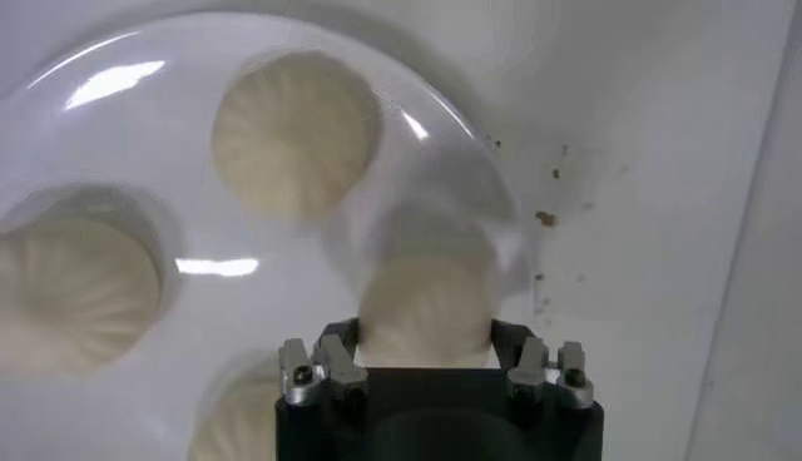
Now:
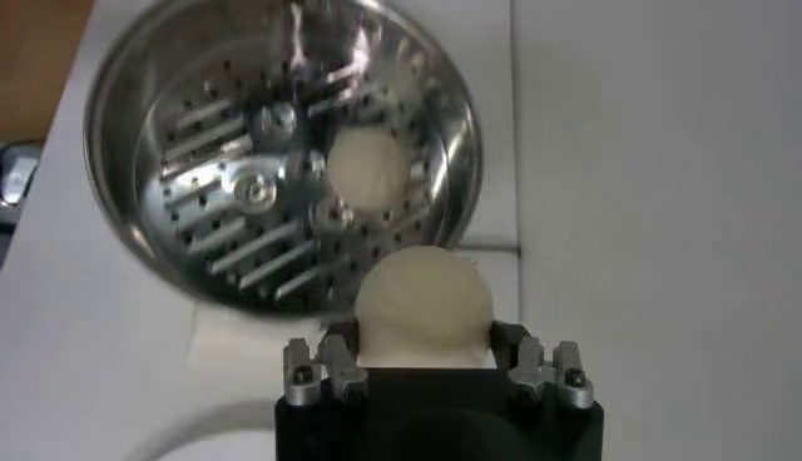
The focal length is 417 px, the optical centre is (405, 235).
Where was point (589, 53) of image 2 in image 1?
out of view
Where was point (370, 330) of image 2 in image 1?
moved
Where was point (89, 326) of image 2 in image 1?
out of view
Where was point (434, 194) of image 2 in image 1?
out of view
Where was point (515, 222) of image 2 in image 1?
out of view
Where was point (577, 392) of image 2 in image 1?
on the gripper
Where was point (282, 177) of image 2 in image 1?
out of view
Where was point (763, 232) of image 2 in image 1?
out of view
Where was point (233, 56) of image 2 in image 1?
out of view
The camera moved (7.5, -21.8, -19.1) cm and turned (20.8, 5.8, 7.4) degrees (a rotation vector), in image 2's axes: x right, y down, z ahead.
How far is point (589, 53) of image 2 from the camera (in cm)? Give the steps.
Match in image 1: out of view, so can't triangulate
Depth by eye ≈ 48.8 cm
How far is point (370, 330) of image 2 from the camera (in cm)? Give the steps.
Match in image 1: it moved, so can't triangulate
Depth by eye ≈ 22.8 cm
